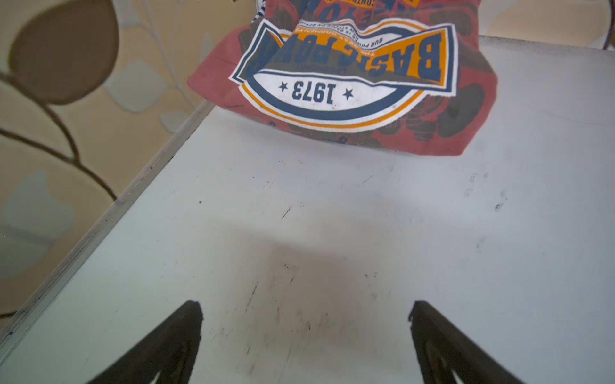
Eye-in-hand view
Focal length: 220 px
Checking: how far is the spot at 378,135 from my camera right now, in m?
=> 0.158 m
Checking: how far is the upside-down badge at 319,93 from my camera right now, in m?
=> 0.160 m
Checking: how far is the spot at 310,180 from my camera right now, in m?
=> 0.214 m
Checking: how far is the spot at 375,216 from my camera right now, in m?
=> 0.190 m
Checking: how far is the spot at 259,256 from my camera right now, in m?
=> 0.181 m
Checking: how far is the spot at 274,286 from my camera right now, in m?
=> 0.169 m
